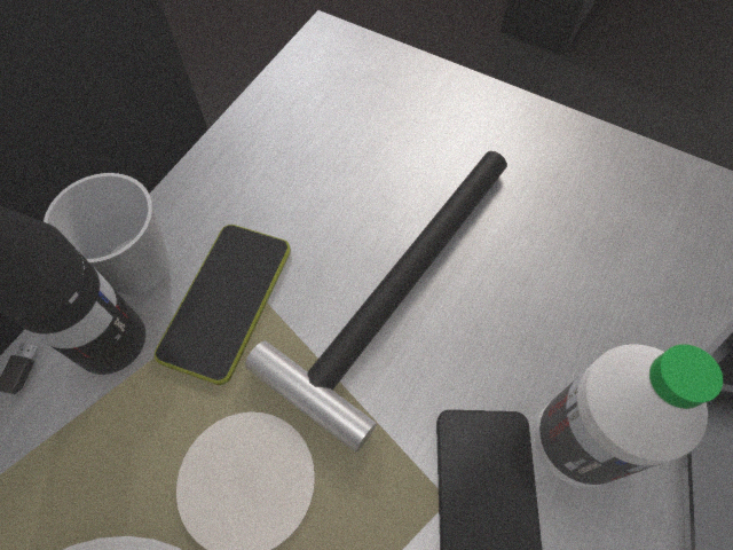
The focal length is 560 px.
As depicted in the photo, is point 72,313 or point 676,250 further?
point 676,250

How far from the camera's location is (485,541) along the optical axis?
0.39m

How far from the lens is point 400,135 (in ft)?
1.87

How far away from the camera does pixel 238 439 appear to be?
42.6 centimetres

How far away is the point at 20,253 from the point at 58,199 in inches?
5.35

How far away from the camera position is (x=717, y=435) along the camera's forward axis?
417 millimetres

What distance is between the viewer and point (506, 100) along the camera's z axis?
0.59 m

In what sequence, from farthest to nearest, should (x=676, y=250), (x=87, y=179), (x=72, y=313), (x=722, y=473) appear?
(x=676, y=250)
(x=87, y=179)
(x=722, y=473)
(x=72, y=313)

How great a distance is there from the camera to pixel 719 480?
0.40 meters

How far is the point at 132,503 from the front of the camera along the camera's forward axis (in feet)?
1.34

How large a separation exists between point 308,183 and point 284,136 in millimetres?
65

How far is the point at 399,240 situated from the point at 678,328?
24.9cm

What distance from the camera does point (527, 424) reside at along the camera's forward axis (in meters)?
0.43

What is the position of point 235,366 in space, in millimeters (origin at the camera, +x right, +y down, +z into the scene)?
(-106, 74, 452)

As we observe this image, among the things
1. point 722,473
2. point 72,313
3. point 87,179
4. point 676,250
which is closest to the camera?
point 72,313

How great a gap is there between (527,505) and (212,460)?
0.767 ft

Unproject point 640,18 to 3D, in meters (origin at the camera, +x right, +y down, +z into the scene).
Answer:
(0.819, -0.764, 1.664)

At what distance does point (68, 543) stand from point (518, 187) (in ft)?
1.56

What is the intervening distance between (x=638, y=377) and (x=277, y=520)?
262 millimetres

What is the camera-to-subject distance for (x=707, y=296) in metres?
0.48

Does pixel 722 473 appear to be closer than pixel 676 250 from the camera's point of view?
Yes

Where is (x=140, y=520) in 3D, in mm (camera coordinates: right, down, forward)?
(-164, 178, 404)
